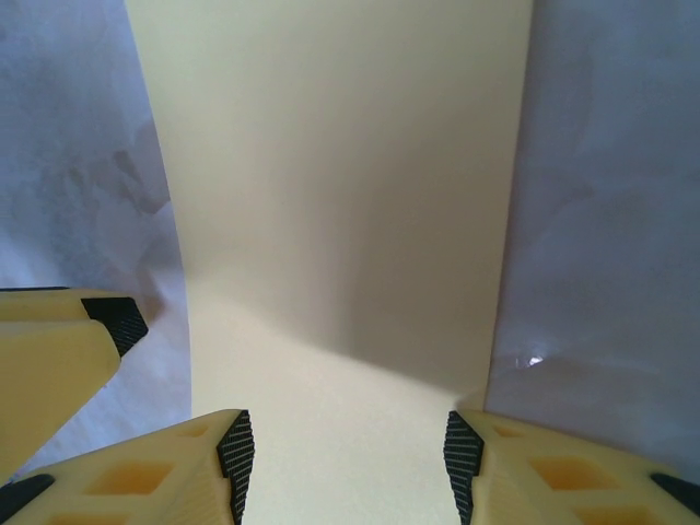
Check whether the distance from the camera to the spot at (196, 427) exceeds 10 cm. Write 1 for yes and 0 for no. -> 0
Guess how far the spot at (56, 155) is from the lens. Use a full sentence. -> Along the camera's viewing axis, the spot at (56, 155) is 16.3 cm out.
In terms of distance to the camera, which is greater: the spot at (237, 351) or the spot at (291, 107)? Use a full sentence. -> Of the spot at (237, 351) and the spot at (291, 107), the one farther from the camera is the spot at (237, 351).
What distance separates the spot at (229, 383) from the camera? Use a full sentence. -> The spot at (229, 383) has a depth from the camera of 14.0 cm.
How far apart, point to point, are the spot at (568, 354) and the spot at (464, 393)? Use a full sentence. -> The direct distance between the spot at (568, 354) and the spot at (464, 393) works out to 2.3 cm.
Tell me the distance from the camera to the spot at (568, 354). Use a full sentence. -> The distance between the lens and the spot at (568, 354) is 7.4 cm.
Estimate how far from the lens the spot at (464, 393) is. Use a full sentence. -> In this image, the depth of the spot at (464, 393) is roughly 8.9 cm.
